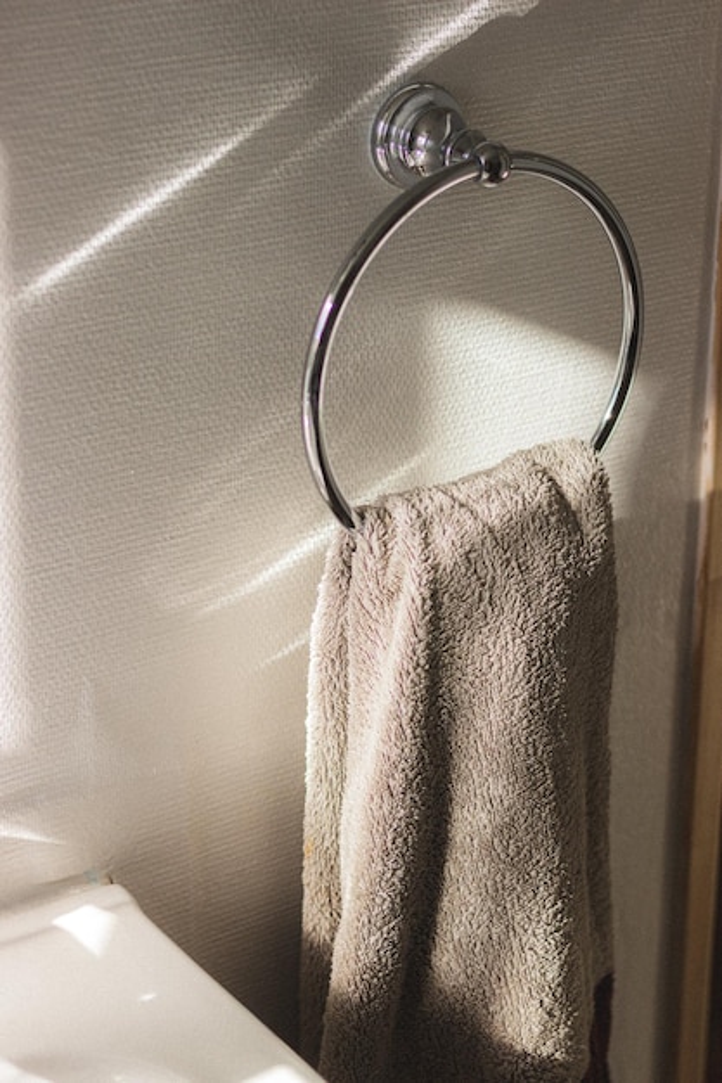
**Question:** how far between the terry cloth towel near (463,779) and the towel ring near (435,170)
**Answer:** 10.3 inches

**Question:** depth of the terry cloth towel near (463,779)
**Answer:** 35.8 inches

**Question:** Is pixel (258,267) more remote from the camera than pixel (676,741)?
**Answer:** no

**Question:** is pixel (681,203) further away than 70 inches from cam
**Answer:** no

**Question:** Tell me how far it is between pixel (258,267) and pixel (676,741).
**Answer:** 15.2 inches

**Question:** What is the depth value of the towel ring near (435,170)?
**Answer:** 34.5 inches

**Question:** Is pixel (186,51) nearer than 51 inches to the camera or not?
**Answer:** yes

